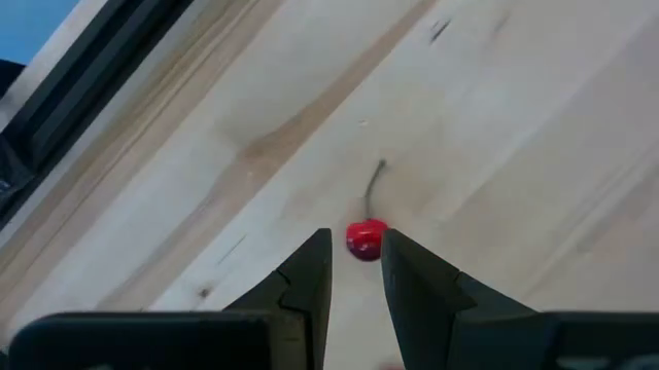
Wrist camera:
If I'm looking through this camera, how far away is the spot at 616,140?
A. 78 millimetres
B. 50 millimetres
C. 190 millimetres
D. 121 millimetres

C

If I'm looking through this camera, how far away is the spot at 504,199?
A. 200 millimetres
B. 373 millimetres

A

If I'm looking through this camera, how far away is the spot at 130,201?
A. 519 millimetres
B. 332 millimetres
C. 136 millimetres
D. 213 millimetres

D

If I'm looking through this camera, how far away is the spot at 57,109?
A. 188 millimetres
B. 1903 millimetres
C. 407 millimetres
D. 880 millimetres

A

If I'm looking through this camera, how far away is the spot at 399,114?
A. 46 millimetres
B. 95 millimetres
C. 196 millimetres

C

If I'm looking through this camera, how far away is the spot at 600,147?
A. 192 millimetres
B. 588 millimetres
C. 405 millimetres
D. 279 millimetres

A

